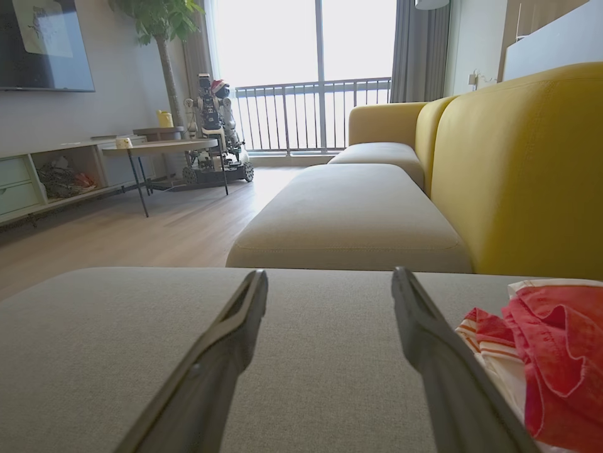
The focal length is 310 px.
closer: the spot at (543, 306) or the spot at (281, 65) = spot at (543, 306)
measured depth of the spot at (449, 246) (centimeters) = 64
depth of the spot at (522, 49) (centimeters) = 119
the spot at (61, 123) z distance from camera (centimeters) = 225
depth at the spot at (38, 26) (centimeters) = 204
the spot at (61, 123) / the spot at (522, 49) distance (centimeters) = 281
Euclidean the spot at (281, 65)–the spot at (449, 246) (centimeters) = 322
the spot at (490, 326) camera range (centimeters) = 28
